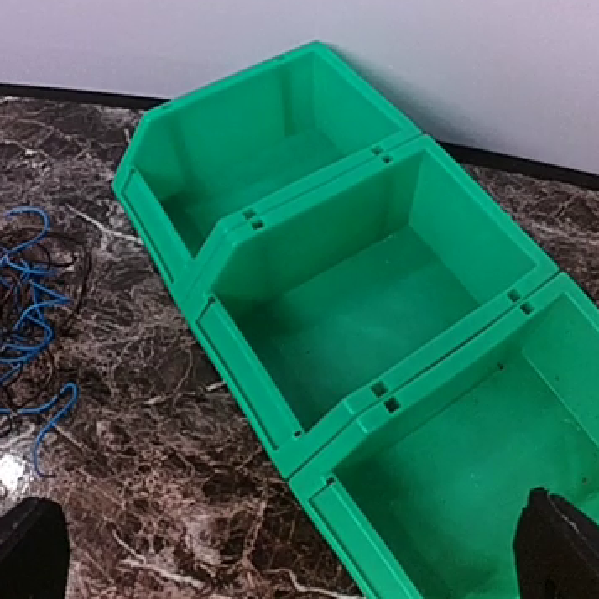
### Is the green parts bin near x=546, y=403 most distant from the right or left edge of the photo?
left

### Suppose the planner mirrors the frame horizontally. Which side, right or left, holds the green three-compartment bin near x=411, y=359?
left

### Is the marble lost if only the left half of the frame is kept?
no

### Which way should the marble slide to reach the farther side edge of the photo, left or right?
right

